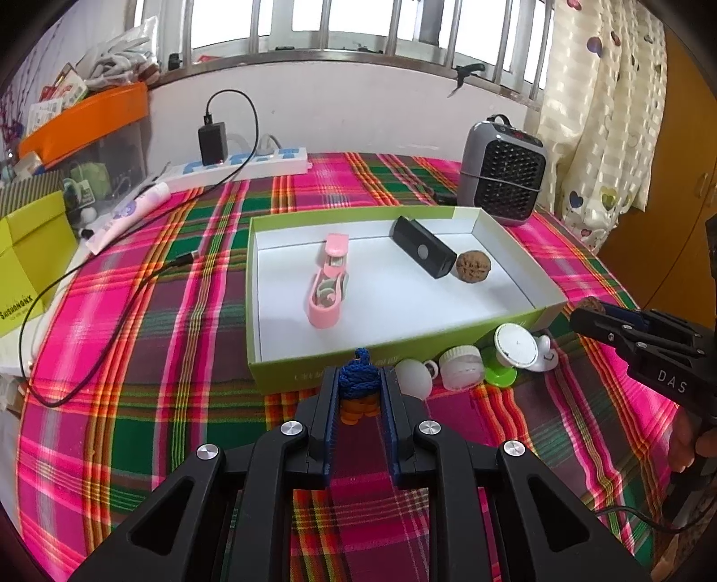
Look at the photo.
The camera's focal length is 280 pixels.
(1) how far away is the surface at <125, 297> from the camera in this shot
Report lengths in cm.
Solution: 18.7 centimeters
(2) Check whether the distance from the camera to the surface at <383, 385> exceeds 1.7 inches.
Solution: yes
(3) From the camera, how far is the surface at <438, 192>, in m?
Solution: 0.381 meters
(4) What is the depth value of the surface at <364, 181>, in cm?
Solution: 37.9 centimeters
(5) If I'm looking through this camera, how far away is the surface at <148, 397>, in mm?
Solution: 135 millimeters
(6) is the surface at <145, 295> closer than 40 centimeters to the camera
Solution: yes
